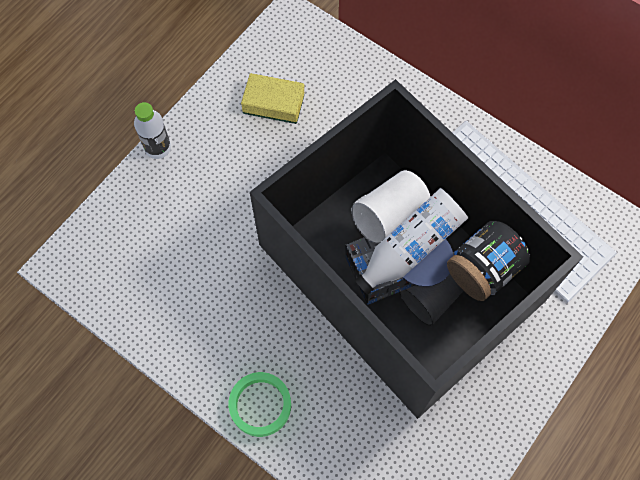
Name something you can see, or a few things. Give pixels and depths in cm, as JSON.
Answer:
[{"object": "bottle", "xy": [412, 240], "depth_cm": 121.9}]

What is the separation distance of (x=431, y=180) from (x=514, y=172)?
16.5cm

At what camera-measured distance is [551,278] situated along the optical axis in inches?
46.74

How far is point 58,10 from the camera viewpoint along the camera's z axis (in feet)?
8.04

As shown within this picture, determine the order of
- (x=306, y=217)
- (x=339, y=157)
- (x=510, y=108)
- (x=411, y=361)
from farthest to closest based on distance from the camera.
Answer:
(x=510, y=108) > (x=306, y=217) > (x=339, y=157) > (x=411, y=361)

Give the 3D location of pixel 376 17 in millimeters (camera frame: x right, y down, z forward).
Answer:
(130, -512, 1902)

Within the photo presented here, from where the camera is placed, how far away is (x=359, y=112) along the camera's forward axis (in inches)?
50.69

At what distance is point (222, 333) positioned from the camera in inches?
54.46

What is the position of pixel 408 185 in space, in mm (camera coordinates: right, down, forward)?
(137, -84, 1276)

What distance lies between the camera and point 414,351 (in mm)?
1369

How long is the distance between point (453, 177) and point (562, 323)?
12.28 inches

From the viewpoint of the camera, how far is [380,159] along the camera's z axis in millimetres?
1500

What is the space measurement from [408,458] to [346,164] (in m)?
0.49

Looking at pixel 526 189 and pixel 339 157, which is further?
pixel 526 189

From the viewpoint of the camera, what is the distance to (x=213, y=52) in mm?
2396

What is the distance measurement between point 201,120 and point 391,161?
360mm

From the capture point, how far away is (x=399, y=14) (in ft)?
6.02

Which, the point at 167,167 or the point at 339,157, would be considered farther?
the point at 167,167
